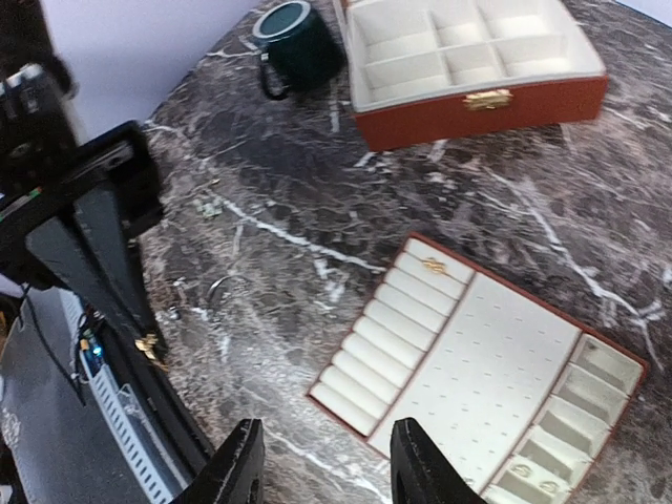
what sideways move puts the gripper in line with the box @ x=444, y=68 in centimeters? 10.9 right
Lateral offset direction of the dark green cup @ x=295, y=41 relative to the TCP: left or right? left
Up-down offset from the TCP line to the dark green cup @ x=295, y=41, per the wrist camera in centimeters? 14.5 up
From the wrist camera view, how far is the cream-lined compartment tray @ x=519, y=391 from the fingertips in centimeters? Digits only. 17.7
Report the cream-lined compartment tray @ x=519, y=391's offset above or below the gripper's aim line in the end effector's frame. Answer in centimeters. 8.6 down
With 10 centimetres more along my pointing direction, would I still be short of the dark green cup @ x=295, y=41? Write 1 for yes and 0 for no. 1
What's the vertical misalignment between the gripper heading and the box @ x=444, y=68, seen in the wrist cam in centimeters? 11.5 up
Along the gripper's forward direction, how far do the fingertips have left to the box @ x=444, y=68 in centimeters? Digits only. 27.7
